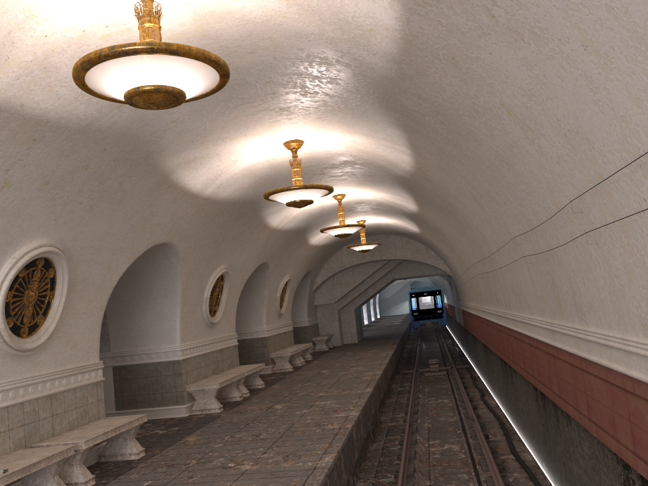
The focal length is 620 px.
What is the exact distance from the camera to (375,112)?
7040mm

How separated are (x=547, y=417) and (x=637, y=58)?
6625 millimetres

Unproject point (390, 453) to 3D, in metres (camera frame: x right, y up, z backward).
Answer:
(1.15, -3.66, -10.83)

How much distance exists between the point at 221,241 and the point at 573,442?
7178 millimetres

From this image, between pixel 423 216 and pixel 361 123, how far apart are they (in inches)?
279

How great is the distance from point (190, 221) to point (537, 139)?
6.66m

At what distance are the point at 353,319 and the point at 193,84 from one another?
71.7ft

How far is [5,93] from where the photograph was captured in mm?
4912

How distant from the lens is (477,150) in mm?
5988

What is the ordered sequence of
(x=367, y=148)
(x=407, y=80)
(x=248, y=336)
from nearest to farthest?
(x=407, y=80)
(x=367, y=148)
(x=248, y=336)

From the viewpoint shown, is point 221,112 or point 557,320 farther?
point 221,112

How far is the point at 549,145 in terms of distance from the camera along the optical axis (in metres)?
4.14

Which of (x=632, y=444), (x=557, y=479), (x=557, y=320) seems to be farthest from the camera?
(x=557, y=479)

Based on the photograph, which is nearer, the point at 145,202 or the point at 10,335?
the point at 10,335

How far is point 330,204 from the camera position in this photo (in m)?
14.7

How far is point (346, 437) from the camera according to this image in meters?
7.77

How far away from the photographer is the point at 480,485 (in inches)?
344

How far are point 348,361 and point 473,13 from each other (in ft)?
48.5

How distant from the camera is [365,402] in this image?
1025cm

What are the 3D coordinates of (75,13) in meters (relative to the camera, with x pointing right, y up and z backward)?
(-1.79, 1.66, -4.50)

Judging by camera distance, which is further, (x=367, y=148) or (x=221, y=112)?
(x=367, y=148)

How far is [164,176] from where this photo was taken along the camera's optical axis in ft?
26.4

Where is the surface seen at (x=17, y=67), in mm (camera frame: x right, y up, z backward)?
(-2329, 1335, -4746)
